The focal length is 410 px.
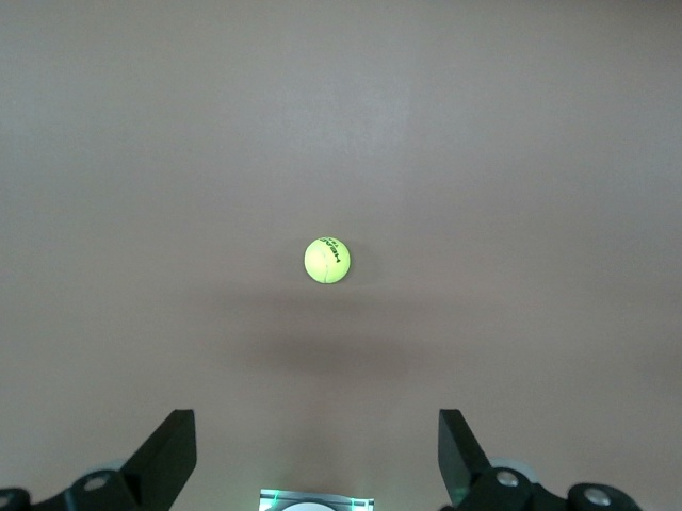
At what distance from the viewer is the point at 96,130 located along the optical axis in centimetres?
60.4

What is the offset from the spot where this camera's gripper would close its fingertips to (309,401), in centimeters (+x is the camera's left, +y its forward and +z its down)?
(4.6, 50.7, 16.9)

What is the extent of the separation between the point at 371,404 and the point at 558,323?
322 mm

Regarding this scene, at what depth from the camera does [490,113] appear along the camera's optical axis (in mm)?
589

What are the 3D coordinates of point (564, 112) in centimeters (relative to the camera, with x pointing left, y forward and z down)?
(-31.5, 58.6, -21.2)

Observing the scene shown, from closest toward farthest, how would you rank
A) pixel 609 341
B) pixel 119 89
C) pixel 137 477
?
pixel 137 477 < pixel 119 89 < pixel 609 341

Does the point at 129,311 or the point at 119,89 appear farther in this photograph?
the point at 129,311

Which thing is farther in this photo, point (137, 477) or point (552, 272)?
point (552, 272)

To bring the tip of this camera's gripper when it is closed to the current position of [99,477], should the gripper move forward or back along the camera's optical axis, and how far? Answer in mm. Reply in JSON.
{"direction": "back", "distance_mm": 61}

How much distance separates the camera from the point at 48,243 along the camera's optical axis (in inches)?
25.01

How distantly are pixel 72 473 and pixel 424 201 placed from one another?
29.37 inches

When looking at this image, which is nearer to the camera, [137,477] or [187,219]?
[137,477]

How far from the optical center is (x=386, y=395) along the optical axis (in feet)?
2.189

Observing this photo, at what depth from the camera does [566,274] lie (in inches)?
24.68

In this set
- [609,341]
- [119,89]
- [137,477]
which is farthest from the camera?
[609,341]

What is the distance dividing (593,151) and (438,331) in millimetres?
348

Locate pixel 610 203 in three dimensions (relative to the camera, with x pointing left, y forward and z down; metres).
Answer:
(-0.394, 0.607, -0.084)

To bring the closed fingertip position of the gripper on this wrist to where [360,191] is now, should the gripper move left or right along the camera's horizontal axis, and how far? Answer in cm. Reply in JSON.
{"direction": "right", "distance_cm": 3.5}

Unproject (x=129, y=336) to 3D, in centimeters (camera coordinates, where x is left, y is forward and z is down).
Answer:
(34.5, 65.9, 12.3)

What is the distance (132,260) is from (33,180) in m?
0.187

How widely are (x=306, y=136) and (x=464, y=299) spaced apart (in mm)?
342

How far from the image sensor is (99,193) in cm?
62.0

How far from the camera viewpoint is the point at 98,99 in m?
0.596

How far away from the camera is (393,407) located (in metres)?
0.670

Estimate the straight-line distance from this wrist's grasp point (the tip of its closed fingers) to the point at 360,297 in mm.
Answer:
478

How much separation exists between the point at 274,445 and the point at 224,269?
0.307m

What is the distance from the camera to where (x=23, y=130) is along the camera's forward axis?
1.990 feet
